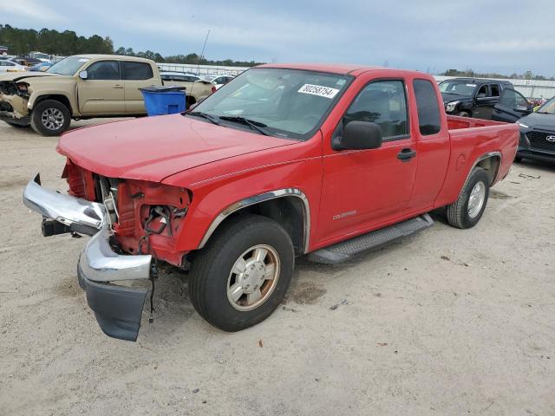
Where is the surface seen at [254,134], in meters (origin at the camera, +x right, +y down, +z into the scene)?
(-0.18, -0.56, 3.51)

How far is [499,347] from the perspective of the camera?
3328 millimetres

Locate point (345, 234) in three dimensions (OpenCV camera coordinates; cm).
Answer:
(59, 23, 395)

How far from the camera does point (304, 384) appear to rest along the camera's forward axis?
2814mm

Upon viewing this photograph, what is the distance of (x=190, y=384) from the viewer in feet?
9.05

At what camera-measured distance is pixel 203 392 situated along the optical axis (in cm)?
270

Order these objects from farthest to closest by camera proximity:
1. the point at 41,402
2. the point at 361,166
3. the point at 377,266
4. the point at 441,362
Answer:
1. the point at 377,266
2. the point at 361,166
3. the point at 441,362
4. the point at 41,402

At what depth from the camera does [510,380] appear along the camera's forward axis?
297 cm

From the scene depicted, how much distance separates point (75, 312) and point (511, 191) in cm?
736

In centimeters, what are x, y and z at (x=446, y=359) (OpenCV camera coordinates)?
(116, 104, 315)

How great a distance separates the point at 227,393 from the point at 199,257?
84 centimetres

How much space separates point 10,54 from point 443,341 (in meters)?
81.7

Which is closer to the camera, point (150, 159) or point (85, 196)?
point (150, 159)

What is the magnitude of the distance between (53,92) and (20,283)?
7645mm

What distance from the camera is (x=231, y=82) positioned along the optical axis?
4.60 metres

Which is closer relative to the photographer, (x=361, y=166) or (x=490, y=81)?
(x=361, y=166)

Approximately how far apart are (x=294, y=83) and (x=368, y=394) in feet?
8.43

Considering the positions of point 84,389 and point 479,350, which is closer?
point 84,389

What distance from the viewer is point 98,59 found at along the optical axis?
1104cm

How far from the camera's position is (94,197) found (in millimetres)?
3330

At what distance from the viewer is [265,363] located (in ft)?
9.80

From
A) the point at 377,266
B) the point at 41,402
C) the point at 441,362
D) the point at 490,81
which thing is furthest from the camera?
the point at 490,81

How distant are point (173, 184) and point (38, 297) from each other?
1825mm
